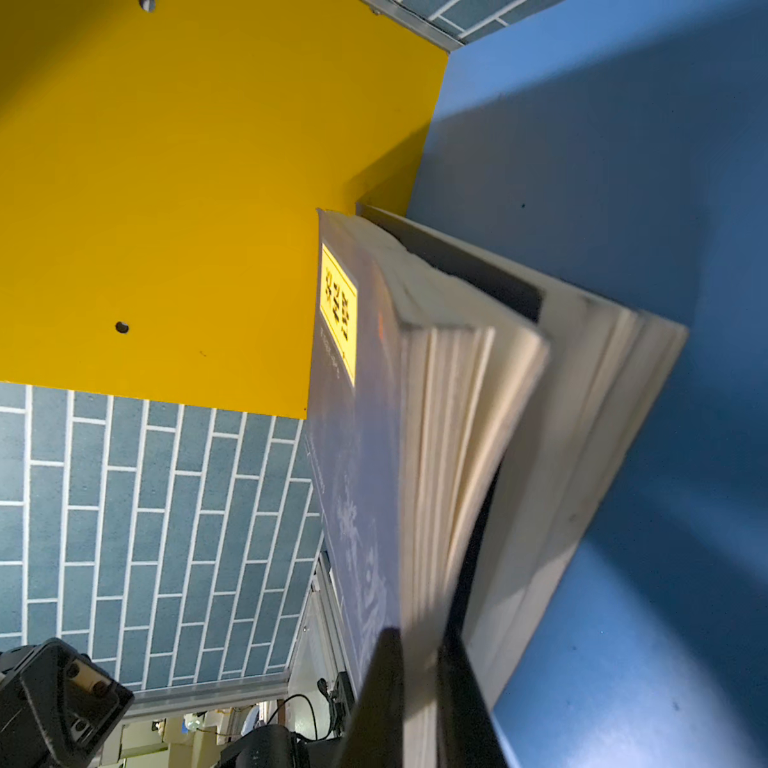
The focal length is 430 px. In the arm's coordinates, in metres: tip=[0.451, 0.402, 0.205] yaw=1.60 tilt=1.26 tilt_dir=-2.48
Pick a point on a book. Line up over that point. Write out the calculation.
Book: pixel (426, 366)
Where the gripper would land: (557, 640)
Offset right in the image ≈ 0.039 m (as if seen from straight overhead; perspective puts the point's pixel left of the landing spot)
Offset up in the image ≈ 0.043 m
Image right, in the arm's axes = (cos(yaw), sin(yaw)) = (cos(1.60), sin(1.60)) = (-0.029, 1.000)
Image up, in the arm's axes = (-sin(yaw), cos(yaw)) = (-1.000, -0.029)
Move = offset right * image right + offset up * image up = 0.039 * (-0.029, 1.000) + 0.043 * (-1.000, -0.029) = (-0.044, 0.038) m
Target = tip + move = (0.451, 0.402) + (-0.044, 0.038) = (0.407, 0.440) m
Length of the move = sqrt((-0.044)^2 + 0.038^2) = 0.058 m
Lined up to begin with (within 0.02 m)? 0.058 >= 0.02, so no
